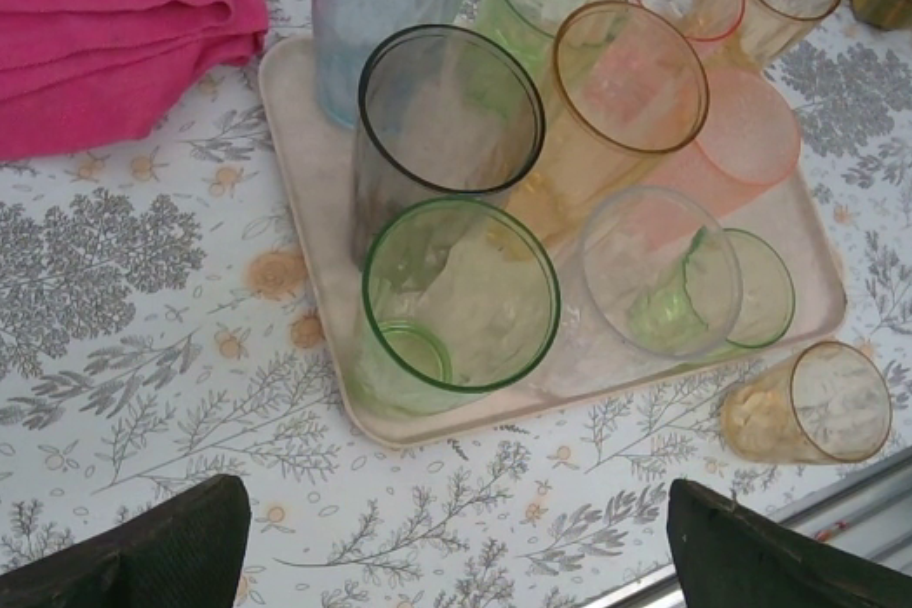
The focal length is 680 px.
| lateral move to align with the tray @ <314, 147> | Left 8.9 centimeters. |
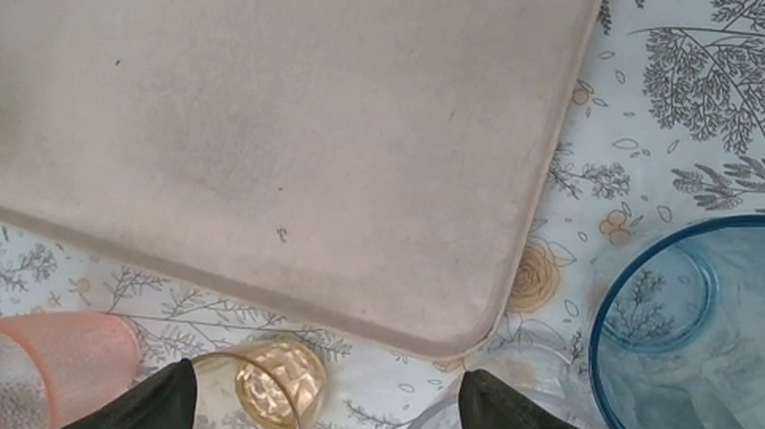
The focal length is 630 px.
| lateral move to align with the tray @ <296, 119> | Left 2.0 centimeters. |
